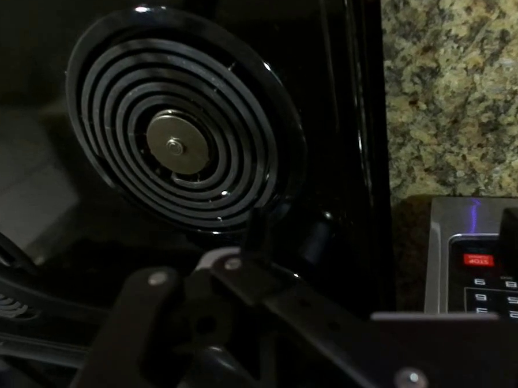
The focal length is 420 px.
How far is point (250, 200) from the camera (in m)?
0.381
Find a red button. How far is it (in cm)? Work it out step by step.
Location: (481, 260)
Opposite edges: (463, 259), (493, 261)
Size in pixels = √((493 − 463)² + (261 − 259)²) = 30 px
True size ≈ 2.1 cm
Depth = focal length × true size / size in pixels = 420 × 2.1 / 30 = 29.4 cm
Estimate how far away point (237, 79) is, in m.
0.315
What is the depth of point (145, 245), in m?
0.479
